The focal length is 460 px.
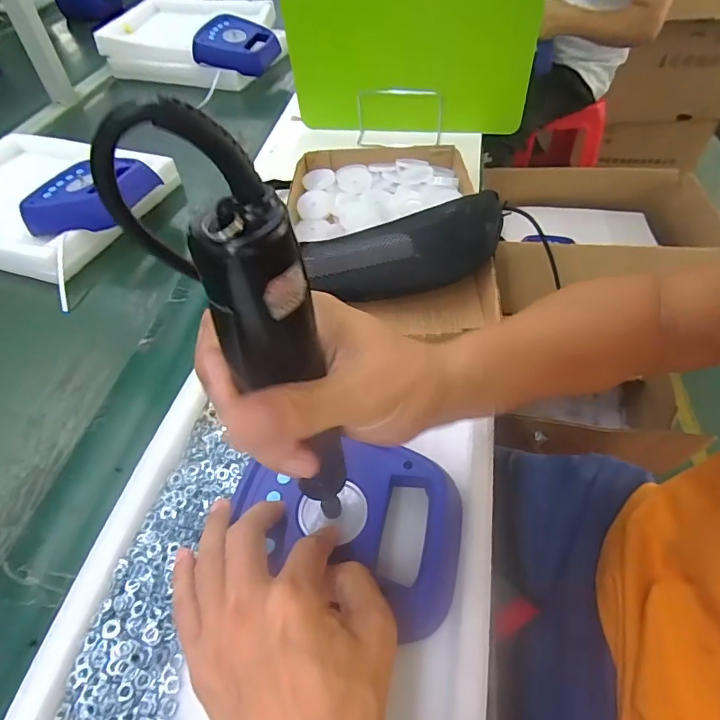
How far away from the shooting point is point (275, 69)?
1.011m

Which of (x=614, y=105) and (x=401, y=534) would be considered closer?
(x=401, y=534)

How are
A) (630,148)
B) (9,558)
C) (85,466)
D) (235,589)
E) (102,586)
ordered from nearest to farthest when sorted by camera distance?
(235,589), (102,586), (9,558), (85,466), (630,148)

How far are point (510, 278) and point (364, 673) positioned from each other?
3.501ft

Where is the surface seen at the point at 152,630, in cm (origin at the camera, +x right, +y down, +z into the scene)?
(-14.7, 19.2, 32.7)

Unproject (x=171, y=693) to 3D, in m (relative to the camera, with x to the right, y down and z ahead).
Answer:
(-0.127, 0.226, 0.310)

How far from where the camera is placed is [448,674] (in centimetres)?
31.1

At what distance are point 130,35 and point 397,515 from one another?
1310 mm

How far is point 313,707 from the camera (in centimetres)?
22.3

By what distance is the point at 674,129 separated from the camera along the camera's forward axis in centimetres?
167.6

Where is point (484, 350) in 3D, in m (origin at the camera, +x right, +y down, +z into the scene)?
(0.079, -0.006, 0.289)

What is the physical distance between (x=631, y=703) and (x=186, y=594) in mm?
362

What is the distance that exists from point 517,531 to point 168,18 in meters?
1.355

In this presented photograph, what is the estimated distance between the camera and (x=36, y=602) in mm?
371

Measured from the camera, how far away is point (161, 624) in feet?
1.085

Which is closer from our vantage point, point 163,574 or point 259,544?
point 259,544

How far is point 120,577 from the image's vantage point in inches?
13.56

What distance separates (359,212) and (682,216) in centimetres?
119.0

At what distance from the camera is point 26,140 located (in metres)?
0.834

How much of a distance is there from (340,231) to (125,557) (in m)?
0.462

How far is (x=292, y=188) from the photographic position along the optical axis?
70.8 cm

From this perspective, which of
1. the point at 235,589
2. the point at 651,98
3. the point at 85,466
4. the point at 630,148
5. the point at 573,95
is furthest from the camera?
the point at 630,148
